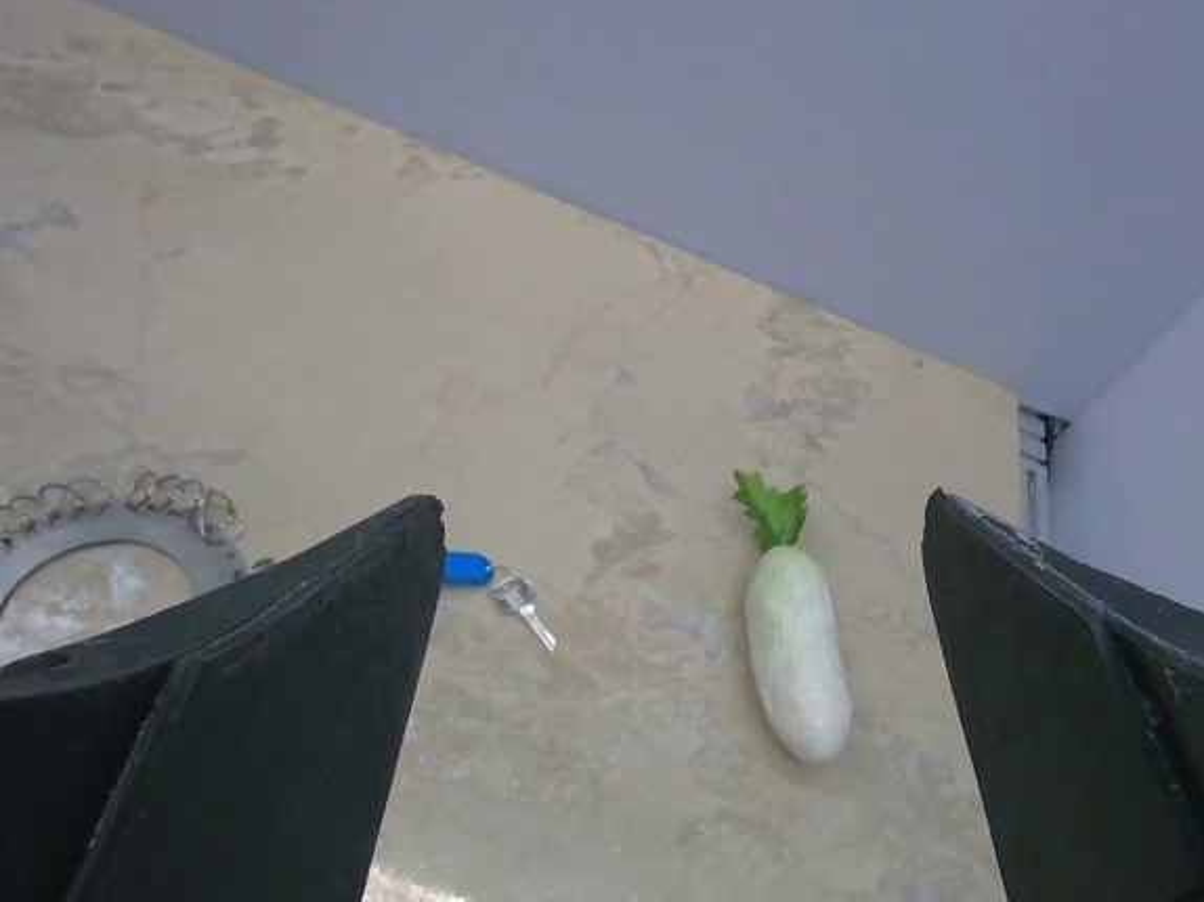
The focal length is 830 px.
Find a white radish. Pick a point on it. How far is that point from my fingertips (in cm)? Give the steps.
Where the fingertips would meet: at (680, 510), depth ~ 14.9 cm
White radish: at (789, 609), depth ~ 49.0 cm
Forward = object depth - fingertip depth = 49.0 - 14.9 = 34.1 cm
Right of the fingertips ~ 6.2 cm
Down from the fingertips ~ 10.0 cm
Straight-line distance = sqrt(forward**2 + right**2 + down**2) = sqrt(34.1**2 + 6.2**2 + 10.0**2) = 36.1 cm
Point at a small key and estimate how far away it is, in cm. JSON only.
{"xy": [514, 596], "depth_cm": 49.7}
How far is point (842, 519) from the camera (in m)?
0.61
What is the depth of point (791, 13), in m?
0.60
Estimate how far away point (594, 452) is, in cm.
58.3
